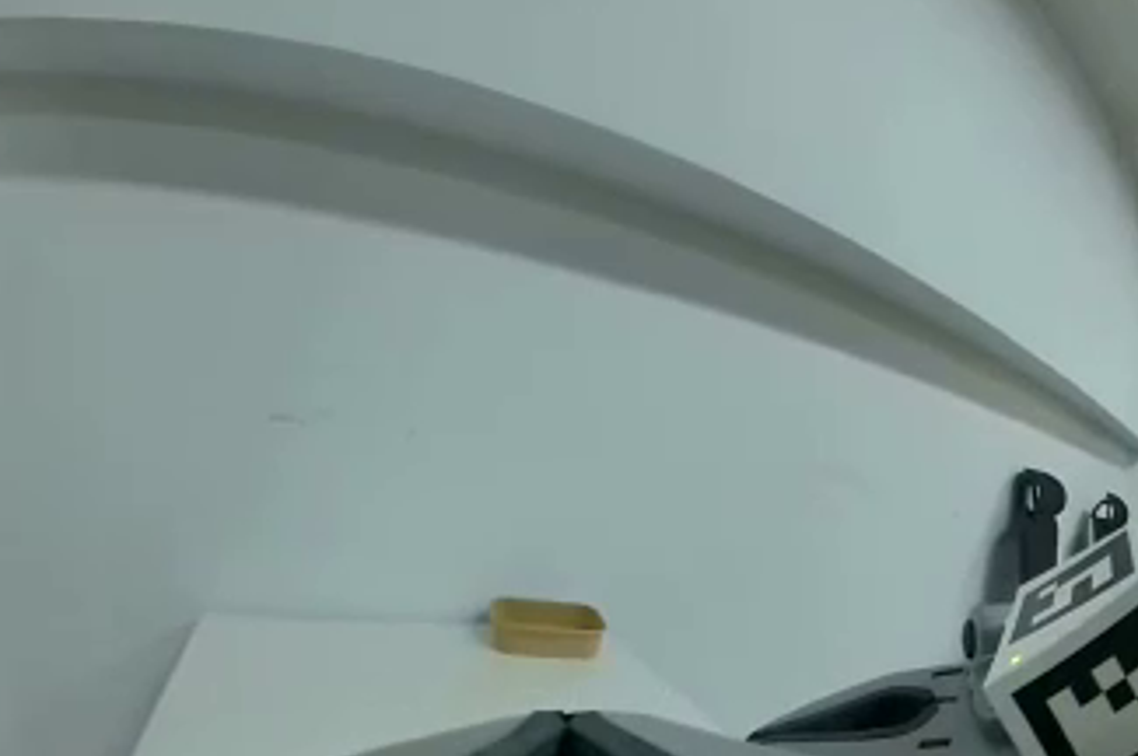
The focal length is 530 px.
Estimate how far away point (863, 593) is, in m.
1.198
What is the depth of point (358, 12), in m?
0.512
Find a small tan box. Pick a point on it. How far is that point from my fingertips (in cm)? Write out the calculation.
Where the fingertips would meet: at (592, 698), depth ≈ 11.0 cm
Small tan box: at (526, 628), depth ≈ 72.5 cm
Ahead = object depth - fingertip depth = 72.5 - 11.0 = 61.5 cm
Right of the fingertips ≈ -4.9 cm
Down from the fingertips ≈ 19.1 cm
Distance = sqrt(ahead^2 + right^2 + down^2) = sqrt(61.5^2 + (-4.9)^2 + 19.1^2) = 64.6 cm
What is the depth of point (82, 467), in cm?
57.8
